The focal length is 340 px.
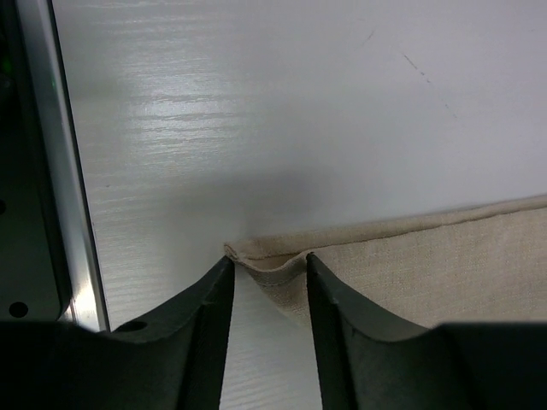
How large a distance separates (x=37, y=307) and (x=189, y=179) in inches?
3.04

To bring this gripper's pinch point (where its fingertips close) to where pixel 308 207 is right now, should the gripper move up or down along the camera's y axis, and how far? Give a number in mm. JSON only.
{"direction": "up", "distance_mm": 20}

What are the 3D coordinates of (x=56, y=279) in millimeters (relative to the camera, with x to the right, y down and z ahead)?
(-84, 29, 130)

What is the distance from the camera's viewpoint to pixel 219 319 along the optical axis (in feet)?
0.334

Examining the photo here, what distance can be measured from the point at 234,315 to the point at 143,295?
0.043 metres

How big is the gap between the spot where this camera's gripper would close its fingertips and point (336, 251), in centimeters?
3.5

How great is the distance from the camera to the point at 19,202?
0.123 metres

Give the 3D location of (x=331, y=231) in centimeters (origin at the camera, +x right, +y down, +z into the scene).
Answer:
(2.8, 1.2, 16.2)

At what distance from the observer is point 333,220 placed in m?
0.162

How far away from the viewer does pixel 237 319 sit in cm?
15.9

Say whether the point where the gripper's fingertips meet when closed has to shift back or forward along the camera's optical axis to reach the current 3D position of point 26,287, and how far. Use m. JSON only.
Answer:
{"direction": "back", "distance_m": 0.022}

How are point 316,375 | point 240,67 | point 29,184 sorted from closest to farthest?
point 29,184 → point 240,67 → point 316,375

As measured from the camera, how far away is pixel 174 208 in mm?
146

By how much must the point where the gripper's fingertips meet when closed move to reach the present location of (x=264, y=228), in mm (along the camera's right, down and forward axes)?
(-2, -11, 7)

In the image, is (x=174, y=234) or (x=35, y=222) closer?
(x=35, y=222)

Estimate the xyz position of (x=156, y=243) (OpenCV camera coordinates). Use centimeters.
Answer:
(-5.0, 1.6, 14.6)

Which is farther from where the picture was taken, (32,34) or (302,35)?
(302,35)

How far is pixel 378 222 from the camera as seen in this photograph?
0.167 m

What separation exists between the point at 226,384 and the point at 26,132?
13.8 centimetres

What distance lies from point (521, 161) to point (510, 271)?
6.2 centimetres

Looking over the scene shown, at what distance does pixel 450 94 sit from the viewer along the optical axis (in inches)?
6.63

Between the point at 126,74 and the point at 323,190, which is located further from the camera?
the point at 323,190

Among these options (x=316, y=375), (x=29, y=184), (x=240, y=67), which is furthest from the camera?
(x=316, y=375)

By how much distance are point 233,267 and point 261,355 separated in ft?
0.182

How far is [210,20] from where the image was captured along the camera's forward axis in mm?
140

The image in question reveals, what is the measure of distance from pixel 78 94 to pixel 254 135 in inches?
2.86

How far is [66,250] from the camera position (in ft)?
0.448
